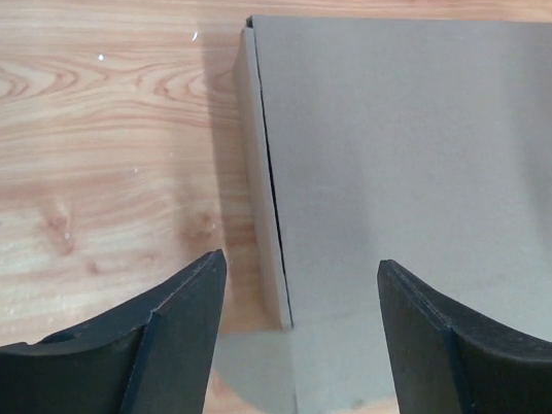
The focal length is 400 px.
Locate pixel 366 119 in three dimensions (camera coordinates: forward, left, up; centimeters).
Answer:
(24.6, -5.6, 5.4)

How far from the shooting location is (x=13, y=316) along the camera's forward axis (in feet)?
0.83

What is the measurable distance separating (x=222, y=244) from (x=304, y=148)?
93mm

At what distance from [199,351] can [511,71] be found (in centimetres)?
28.1

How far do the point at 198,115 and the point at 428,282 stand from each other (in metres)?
0.19

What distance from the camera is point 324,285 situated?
0.23 metres

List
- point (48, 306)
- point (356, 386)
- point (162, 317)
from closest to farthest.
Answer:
point (162, 317), point (356, 386), point (48, 306)

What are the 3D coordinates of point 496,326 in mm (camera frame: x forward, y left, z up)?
(81, -47, -25)

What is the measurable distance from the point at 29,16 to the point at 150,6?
7.5 cm

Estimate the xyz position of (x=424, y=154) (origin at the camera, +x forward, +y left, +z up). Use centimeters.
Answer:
(25.3, -9.6, 3.3)

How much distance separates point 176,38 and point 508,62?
0.23 meters

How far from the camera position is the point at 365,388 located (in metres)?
0.24

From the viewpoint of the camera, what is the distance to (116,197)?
0.27 m

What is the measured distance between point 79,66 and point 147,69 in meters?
0.04

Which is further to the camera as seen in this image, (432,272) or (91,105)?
(91,105)

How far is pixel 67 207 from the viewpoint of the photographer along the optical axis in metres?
0.26

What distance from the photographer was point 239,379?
25.0cm

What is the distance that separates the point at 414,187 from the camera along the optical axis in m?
0.25

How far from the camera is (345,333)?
0.769 ft

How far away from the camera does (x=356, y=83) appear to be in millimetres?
247

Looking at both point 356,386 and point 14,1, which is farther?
point 14,1

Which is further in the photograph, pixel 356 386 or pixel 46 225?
pixel 46 225

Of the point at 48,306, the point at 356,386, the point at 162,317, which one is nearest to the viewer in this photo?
the point at 162,317
